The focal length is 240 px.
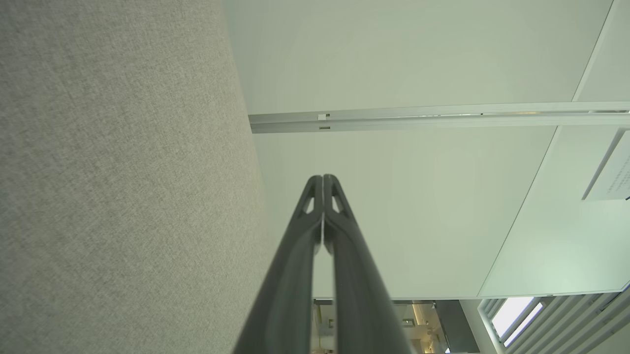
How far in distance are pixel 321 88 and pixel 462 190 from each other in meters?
0.64

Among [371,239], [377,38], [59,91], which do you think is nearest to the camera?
[59,91]

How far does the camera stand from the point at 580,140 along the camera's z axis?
0.75m

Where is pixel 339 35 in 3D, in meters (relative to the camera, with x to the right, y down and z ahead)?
(0.062, -0.345, 0.626)

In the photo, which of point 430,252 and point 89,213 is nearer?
point 89,213

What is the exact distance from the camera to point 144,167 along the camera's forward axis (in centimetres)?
18.0

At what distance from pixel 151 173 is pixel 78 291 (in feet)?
0.29

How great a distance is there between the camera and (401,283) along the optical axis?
46.65 inches

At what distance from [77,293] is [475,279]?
4.719 feet

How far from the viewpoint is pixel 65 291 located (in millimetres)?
123

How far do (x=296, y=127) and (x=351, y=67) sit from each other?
0.25 m

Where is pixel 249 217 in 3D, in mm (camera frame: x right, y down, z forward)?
(-109, 83, 395)

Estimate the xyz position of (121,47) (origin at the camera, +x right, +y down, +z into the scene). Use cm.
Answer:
(-13.5, -8.3, 16.1)

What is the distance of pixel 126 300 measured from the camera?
0.16m

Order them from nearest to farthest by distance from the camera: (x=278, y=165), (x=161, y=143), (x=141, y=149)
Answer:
(x=141, y=149)
(x=161, y=143)
(x=278, y=165)

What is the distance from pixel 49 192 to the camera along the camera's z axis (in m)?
0.12

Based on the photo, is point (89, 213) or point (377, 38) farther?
point (377, 38)

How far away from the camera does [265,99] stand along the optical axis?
2.386ft

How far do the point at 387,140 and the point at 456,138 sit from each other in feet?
0.73

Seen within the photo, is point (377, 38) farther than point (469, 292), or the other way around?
point (469, 292)

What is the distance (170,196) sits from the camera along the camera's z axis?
20.7 cm

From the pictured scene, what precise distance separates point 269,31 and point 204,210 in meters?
0.55

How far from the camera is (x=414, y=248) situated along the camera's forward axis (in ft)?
3.44
